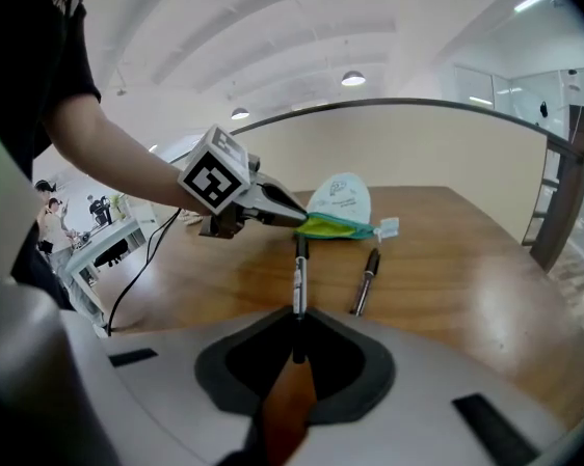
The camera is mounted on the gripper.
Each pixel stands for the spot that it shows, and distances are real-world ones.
Point (424, 179) and point (198, 173) sit about fifty-eight centimetres from each other.
From the viewpoint of this photo, point (382, 212) is thirty centimetres away.
Along the optical axis, point (286, 172) is offset behind point (198, 173) by thirty-eight centimetres.
The estimated depth of point (202, 255) from the camera is thirty centimetres.
distance from point (287, 83) to point (248, 239) is roughly five hundred thirty-eight centimetres
The camera is separated from point (248, 239) by thirty-two centimetres.
The straight-line distance between point (286, 172) and point (202, 255) is forty centimetres.
